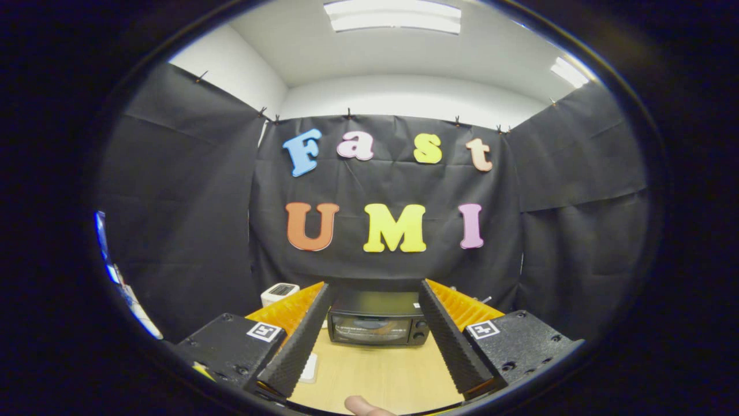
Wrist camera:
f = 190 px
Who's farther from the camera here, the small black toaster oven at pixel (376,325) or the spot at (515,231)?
The spot at (515,231).
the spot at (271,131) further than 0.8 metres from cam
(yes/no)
Yes.
